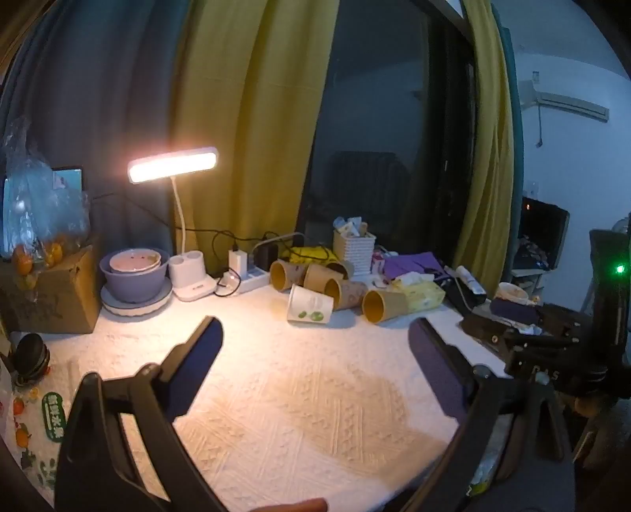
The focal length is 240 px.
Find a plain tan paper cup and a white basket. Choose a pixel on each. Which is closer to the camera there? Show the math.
Plain tan paper cup: pixel (347, 294), depth: about 48.8 cm
White basket: pixel (355, 249), depth: about 66.6 cm
Compare the depths: 48.8 < 66.6
Closer: plain tan paper cup
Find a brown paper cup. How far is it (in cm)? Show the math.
Pixel: (379, 305)
Edges: (362, 310), (405, 296)
Apparent span = sqrt((405 - 362)^2 + (310 - 296)^2) = 45 px
Actual span: about 9.7 cm
Distance from the camera = focal length * actual span / apparent span = 240 * 9.7 / 45 = 51.7 cm
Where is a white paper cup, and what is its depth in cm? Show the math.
Pixel: (307, 306)
Edges: (288, 302), (332, 308)
Apparent span = sqrt((332 - 288)^2 + (308 - 302)^2) = 44 px
Actual span: about 8.1 cm
Distance from the camera = focal length * actual span / apparent span = 240 * 8.1 / 44 = 44.2 cm
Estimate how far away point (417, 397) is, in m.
0.291
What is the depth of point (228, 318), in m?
0.440
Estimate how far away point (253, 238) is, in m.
0.597
